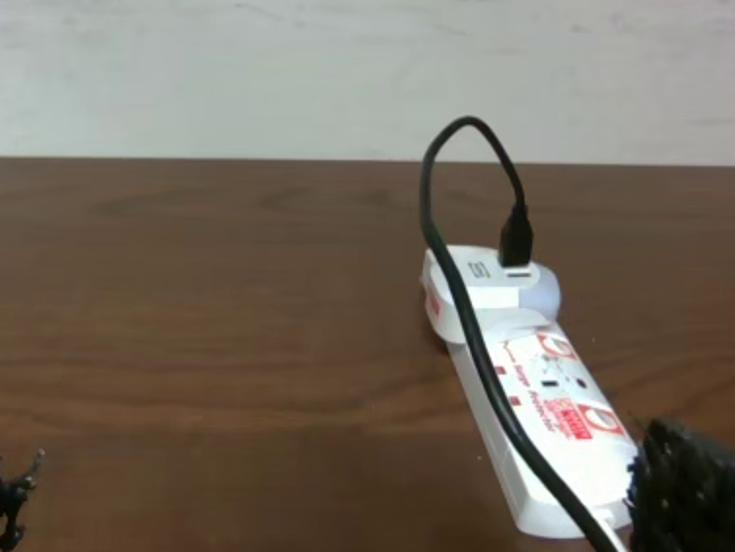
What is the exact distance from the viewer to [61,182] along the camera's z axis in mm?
540

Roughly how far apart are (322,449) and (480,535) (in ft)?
0.267

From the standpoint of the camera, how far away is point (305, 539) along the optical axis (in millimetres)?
270

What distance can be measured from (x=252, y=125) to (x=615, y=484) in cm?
43.9

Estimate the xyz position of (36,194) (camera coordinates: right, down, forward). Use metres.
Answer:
(-0.287, -0.071, 0.520)

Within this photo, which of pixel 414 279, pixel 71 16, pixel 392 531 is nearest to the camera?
pixel 392 531

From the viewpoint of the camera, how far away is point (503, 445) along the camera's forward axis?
0.303 meters

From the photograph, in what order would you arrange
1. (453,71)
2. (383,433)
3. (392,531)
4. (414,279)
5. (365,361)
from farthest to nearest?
1. (453,71)
2. (414,279)
3. (365,361)
4. (383,433)
5. (392,531)

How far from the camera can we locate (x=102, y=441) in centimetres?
30.3

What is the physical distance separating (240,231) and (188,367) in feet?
0.529

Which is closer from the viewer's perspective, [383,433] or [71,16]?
[383,433]

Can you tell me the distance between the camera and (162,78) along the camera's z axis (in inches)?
21.75

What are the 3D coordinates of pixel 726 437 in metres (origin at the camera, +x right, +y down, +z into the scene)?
(0.181, 0.082, 0.342)

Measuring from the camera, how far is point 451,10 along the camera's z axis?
0.555 meters

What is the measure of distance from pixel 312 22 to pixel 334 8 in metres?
0.022

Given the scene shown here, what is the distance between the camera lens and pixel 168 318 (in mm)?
389

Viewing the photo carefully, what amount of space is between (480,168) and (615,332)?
24.8 centimetres

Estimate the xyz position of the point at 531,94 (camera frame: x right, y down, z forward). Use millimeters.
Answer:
(151, -170, 604)

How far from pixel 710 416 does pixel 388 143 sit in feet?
1.197

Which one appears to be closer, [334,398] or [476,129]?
[334,398]

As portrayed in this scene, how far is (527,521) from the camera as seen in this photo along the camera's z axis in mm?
280

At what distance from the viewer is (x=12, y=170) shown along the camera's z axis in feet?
1.833

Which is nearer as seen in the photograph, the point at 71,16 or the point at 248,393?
the point at 248,393
